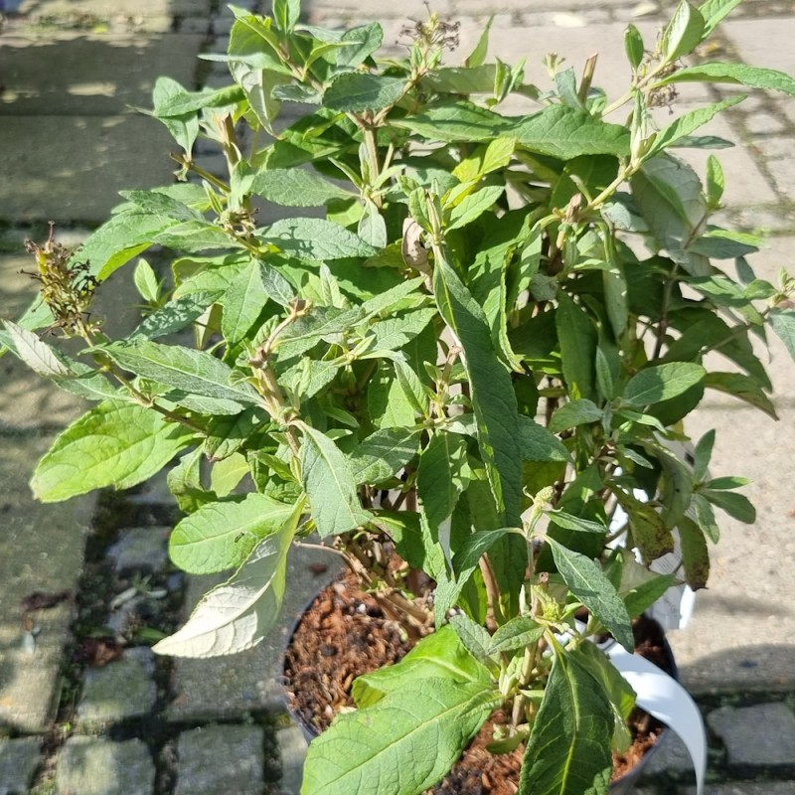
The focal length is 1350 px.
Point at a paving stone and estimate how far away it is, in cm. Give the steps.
Location: (251, 665)
Edge pixels: (188, 720), (327, 552)
Size in pixels = sqrt((327 - 188)^2 + (720 - 552)^2) = 218 px
Actual size: about 15.8 cm
Depth = focal length * actual size / size in pixels = 1350 * 15.8 / 218 = 97.8 cm
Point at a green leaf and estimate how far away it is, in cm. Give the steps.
Location: (485, 390)
Edge pixels: (443, 258), (517, 521)
Size in pixels = sqrt((517 - 443)^2 + (521 - 258)^2) = 273 px
Actual size: about 12.3 cm
Depth = focal length * actual size / size in pixels = 1350 * 12.3 / 273 = 60.8 cm
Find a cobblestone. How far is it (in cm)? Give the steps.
Location: (118, 691)
Edge pixels: (79, 724), (153, 660)
Size in pixels = sqrt((153 - 79)^2 + (724 - 660)^2) = 98 px
Actual size: about 7.0 cm
Depth = focal length * actual size / size in pixels = 1350 * 7.0 / 98 = 96.4 cm
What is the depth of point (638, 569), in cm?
71.6
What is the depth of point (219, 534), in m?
0.662
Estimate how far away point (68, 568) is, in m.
1.035
